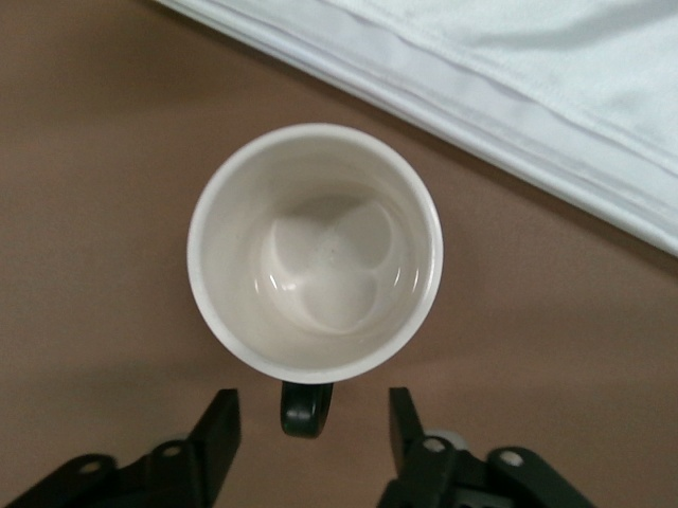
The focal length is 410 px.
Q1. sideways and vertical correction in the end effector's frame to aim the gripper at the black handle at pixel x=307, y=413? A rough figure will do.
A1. Left 1 cm, down 3 cm.

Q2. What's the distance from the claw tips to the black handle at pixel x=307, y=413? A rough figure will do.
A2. 6 cm.

